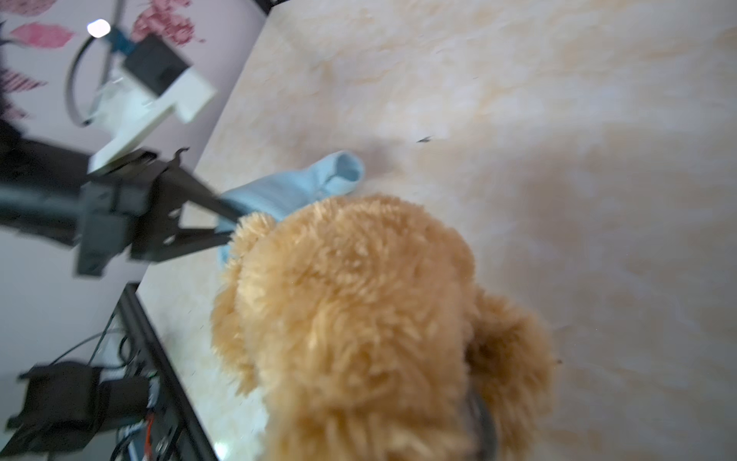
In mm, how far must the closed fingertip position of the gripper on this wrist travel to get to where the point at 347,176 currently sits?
173

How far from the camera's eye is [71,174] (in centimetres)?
16.7

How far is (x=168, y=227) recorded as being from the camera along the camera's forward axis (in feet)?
0.655

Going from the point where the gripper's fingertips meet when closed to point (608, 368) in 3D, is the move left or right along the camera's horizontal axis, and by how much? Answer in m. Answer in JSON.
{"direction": "right", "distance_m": 0.158}

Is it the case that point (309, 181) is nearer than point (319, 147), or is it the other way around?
point (309, 181)

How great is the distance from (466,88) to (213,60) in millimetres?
627

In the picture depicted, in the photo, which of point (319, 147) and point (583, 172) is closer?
point (583, 172)

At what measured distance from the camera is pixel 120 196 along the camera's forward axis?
15.6cm

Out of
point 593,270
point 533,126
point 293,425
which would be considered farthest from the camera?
point 533,126

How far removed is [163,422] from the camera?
363 millimetres

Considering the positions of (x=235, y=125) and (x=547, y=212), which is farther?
(x=235, y=125)

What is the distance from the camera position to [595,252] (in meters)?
0.180

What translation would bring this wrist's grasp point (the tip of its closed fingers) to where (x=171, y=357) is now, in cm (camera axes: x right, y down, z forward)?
(-30.2, 16.2, 32.7)

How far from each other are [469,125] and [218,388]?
1.405 ft

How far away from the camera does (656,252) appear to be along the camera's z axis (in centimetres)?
16.5

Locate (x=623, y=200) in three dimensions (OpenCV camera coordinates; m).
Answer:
(0.186, -0.012, 0.181)

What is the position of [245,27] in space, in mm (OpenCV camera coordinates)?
(-285, -455, 660)

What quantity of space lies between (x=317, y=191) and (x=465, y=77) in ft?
0.654

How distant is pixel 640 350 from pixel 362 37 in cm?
44.7

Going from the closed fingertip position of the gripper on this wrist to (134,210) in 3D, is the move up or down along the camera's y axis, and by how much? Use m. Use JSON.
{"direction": "up", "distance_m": 0.055}

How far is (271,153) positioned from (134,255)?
28.3 cm

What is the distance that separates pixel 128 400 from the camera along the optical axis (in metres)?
0.360

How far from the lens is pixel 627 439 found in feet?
0.491

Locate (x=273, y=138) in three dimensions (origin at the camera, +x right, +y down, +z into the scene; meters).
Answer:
(-0.148, -0.131, 0.452)

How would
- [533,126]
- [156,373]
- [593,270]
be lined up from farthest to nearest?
[156,373] > [533,126] > [593,270]

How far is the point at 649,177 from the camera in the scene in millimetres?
177

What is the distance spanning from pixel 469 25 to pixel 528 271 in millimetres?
265
